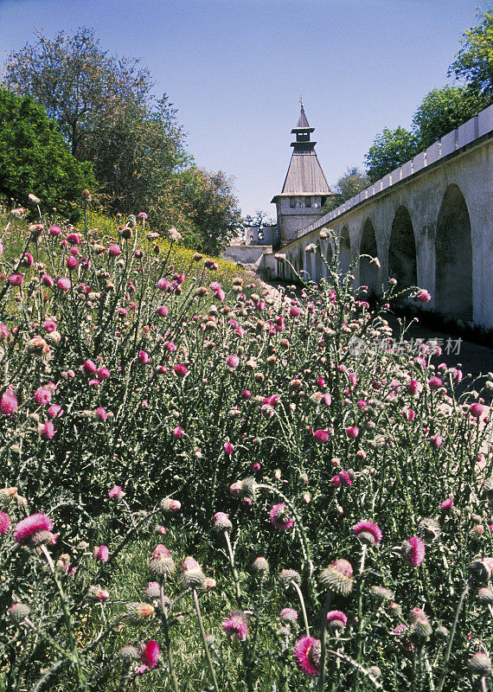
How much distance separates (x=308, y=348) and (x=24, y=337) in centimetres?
152

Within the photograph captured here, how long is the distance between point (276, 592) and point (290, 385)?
829mm

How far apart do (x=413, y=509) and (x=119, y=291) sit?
1509 millimetres

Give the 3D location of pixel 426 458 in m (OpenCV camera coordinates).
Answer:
(0.73, 0.46, 2.12)

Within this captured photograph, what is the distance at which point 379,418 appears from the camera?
2.18 m

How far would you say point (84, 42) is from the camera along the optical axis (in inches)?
833

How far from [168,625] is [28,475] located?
1145mm

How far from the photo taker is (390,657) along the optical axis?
167 cm

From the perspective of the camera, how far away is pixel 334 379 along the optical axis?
95.6 inches

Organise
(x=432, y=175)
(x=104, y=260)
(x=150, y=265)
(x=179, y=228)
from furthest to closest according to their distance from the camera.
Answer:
(x=179, y=228) → (x=432, y=175) → (x=104, y=260) → (x=150, y=265)

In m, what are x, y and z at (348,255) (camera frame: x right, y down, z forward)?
(4.37, -3.88, 22.44)

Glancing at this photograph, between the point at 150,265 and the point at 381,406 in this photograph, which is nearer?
the point at 381,406

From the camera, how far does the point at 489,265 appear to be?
8.64m

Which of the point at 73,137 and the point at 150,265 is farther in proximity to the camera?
the point at 73,137

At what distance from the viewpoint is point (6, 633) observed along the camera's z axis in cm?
141

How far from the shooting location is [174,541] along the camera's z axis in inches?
89.1

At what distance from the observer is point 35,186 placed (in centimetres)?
1355

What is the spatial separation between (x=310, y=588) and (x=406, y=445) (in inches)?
35.5

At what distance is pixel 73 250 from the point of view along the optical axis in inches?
98.8

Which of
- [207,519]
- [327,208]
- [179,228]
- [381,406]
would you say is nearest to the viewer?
[381,406]

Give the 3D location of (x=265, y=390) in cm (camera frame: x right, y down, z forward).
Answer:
(10, 22, 264)

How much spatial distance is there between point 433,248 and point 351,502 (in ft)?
34.2

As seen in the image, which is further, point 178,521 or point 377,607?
point 178,521
